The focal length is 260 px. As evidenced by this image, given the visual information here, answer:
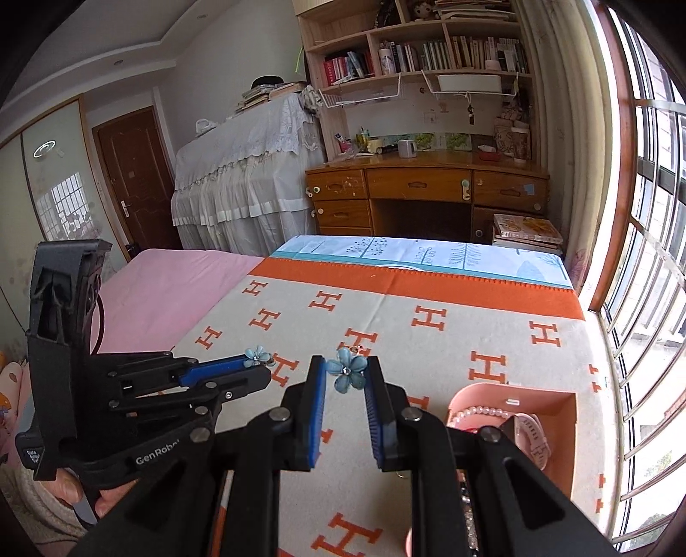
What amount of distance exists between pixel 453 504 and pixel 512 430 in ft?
0.619

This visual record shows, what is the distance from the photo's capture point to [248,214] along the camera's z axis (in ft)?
4.955

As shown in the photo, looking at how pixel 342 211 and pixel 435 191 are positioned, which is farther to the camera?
pixel 342 211

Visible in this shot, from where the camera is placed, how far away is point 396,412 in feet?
0.261

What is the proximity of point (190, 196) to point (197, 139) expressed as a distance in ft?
1.777

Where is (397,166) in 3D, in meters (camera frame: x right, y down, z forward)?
(0.237, -0.573, 1.048)

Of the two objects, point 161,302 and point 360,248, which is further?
point 161,302

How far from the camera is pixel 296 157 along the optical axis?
132.6 cm

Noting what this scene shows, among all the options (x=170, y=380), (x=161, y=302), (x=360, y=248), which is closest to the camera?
(x=170, y=380)

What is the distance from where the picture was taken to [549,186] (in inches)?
30.34

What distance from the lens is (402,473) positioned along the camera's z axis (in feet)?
0.652

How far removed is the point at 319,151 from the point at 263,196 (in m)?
0.443

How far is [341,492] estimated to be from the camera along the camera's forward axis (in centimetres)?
19.3

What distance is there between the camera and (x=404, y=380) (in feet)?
0.937

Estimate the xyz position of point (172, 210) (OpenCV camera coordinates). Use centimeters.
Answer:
(-160.0, -79.2, 197.2)

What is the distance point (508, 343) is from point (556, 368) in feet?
0.252

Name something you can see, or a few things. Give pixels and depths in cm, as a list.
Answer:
- pink box [553,411]: 18.3 cm

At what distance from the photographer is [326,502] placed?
0.612ft
